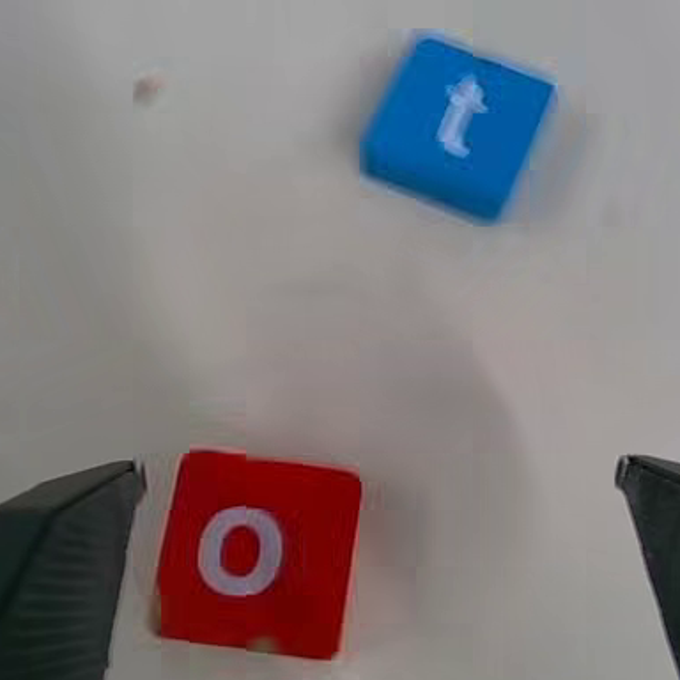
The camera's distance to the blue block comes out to 150 mm.
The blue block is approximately 33 mm in width.
